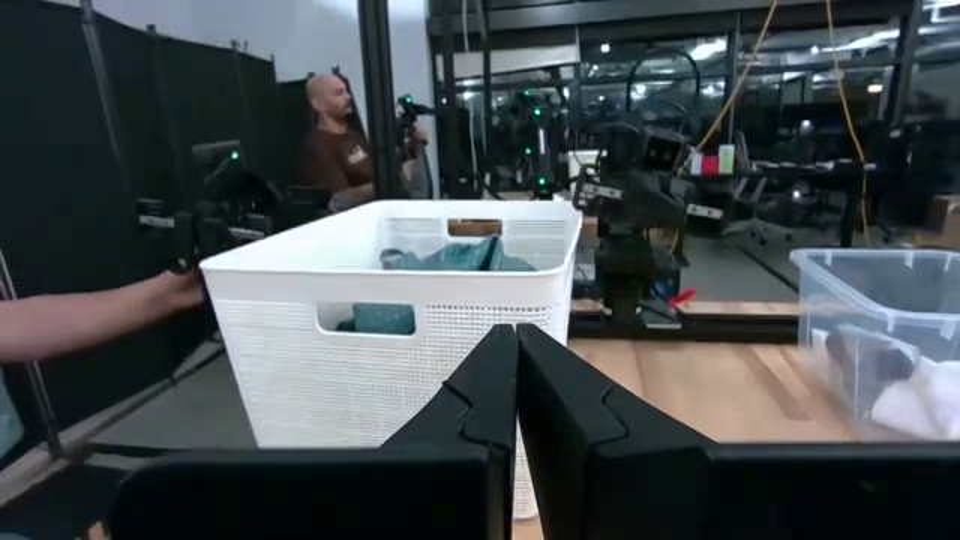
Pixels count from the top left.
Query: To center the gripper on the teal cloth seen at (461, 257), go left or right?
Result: Left
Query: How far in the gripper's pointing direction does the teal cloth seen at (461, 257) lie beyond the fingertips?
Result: 29.1 centimeters
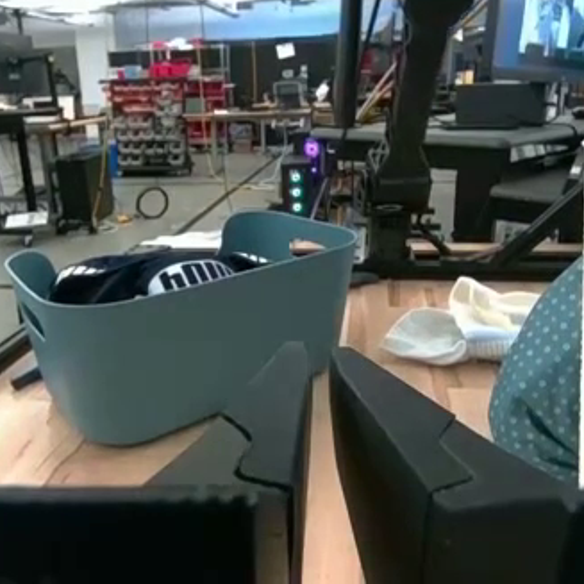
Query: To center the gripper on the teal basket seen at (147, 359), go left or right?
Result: Left
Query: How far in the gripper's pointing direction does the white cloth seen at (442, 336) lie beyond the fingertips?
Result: 35.1 centimeters
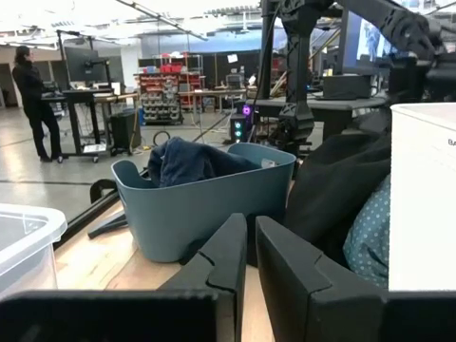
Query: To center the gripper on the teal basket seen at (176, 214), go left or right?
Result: Left
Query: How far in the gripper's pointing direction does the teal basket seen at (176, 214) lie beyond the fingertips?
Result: 22.1 centimeters
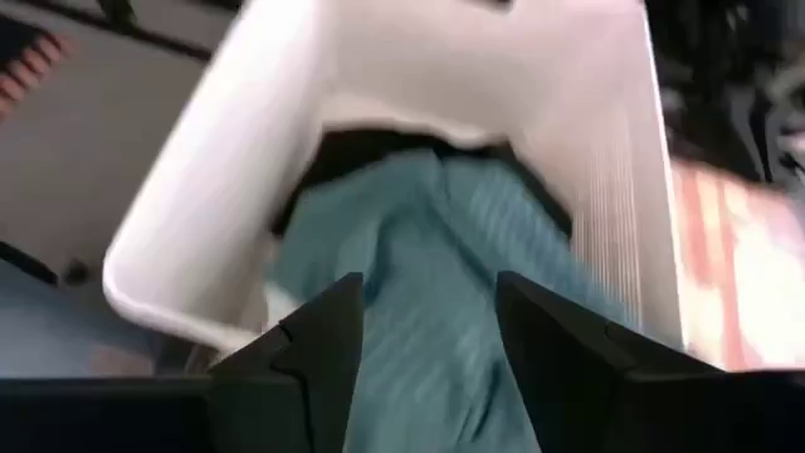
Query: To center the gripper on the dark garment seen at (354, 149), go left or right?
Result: Left
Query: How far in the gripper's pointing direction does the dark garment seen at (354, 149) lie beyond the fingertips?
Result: 36.0 centimeters
